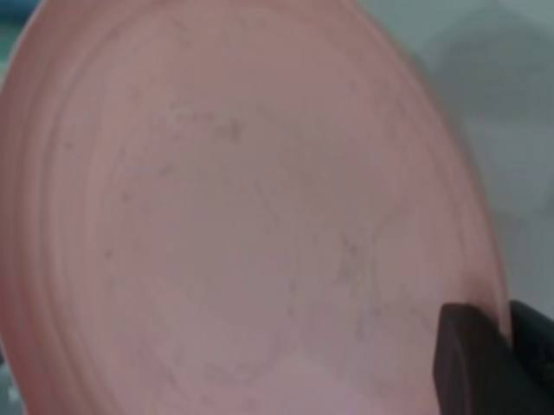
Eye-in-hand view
depth to the plate located at 242,217	0.17 m
further back: the surface at 426,15 or the surface at 363,137	the surface at 426,15
the surface at 345,235 distance to camera	0.15 m
farther from camera (the surface at 43,324 vs the surface at 266,145)	the surface at 43,324
the surface at 389,15 z distance from camera	0.20 m
measured depth of the surface at 236,240	0.17 m
